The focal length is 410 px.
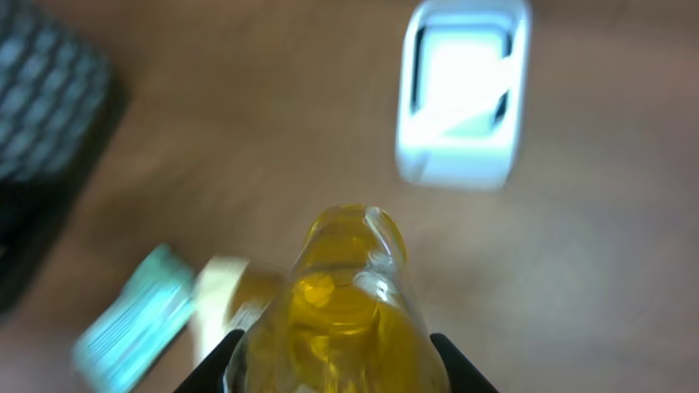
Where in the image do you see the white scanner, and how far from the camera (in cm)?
(464, 86), 30.3 cm

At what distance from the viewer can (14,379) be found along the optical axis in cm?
44.5

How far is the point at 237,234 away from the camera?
0.409 meters

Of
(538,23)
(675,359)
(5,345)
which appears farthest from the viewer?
(5,345)

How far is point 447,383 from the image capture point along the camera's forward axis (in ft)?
0.243

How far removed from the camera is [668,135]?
0.320m

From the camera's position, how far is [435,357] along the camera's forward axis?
0.270ft

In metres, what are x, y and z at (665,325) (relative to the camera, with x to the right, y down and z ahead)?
(0.226, 0.093, 0.289)

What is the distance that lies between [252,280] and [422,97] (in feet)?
0.716

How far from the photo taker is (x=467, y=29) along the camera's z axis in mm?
300

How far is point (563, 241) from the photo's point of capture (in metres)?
0.322

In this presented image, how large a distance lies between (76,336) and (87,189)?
169 millimetres

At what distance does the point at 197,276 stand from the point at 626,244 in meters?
0.382

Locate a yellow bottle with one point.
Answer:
(345,313)

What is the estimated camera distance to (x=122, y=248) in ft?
1.465

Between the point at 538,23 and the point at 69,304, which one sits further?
the point at 69,304

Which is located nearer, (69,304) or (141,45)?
(69,304)

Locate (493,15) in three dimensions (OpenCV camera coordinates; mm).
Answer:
(103, -129, 293)

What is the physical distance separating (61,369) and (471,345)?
1.405ft
